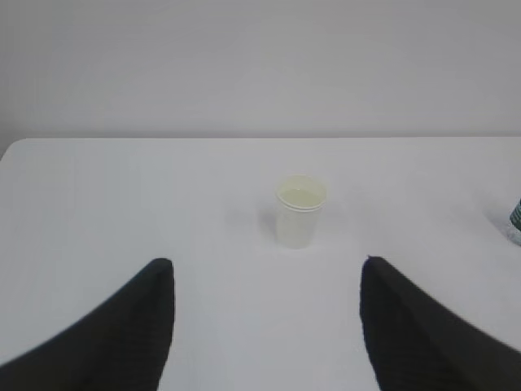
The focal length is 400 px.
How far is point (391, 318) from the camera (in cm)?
9.5
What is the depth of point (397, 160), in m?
0.755
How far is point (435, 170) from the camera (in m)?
0.737
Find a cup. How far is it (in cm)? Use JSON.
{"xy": [301, 195], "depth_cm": 54.6}
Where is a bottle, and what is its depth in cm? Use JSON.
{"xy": [513, 230], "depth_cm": 60.0}
